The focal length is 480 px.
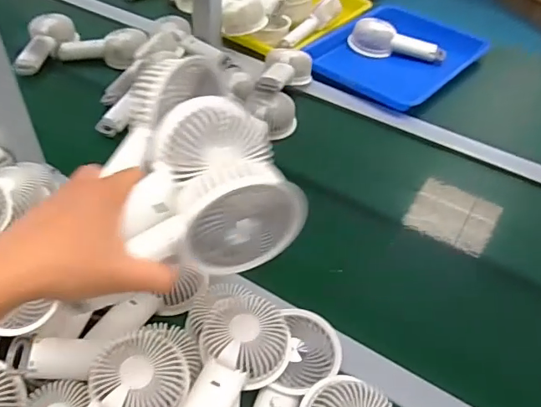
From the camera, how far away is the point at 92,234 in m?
0.301

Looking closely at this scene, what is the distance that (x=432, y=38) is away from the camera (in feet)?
3.355

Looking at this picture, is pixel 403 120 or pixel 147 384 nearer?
pixel 147 384

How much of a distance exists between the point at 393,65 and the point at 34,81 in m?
0.680

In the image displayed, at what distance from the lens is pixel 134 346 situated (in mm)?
436

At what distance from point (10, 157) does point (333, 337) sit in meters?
0.480

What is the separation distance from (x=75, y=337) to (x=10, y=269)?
243mm

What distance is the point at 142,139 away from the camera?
1.275ft

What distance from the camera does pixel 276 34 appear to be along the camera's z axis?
36.92 inches

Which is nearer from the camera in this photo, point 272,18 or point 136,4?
point 272,18

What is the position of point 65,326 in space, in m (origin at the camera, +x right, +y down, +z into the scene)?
(-0.212, 0.126, 0.468)

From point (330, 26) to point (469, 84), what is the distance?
1.574 metres

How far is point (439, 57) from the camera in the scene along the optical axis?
3.156 ft

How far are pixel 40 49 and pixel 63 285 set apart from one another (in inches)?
28.98

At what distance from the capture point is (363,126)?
0.895 meters

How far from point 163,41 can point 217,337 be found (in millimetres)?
610

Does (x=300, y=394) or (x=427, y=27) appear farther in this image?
(x=427, y=27)

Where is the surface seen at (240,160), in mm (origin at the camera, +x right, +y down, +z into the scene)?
(-24, -31, 362)

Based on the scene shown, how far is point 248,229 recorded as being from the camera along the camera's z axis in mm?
341

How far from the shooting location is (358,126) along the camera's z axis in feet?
2.943

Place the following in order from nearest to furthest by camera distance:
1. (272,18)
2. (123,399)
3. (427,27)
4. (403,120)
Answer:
(123,399) < (403,120) < (272,18) < (427,27)

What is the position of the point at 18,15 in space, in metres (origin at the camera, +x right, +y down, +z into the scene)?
(-0.609, -0.448, 1.161)

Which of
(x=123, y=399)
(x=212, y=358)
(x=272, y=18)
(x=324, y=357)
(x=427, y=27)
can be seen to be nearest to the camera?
(x=123, y=399)
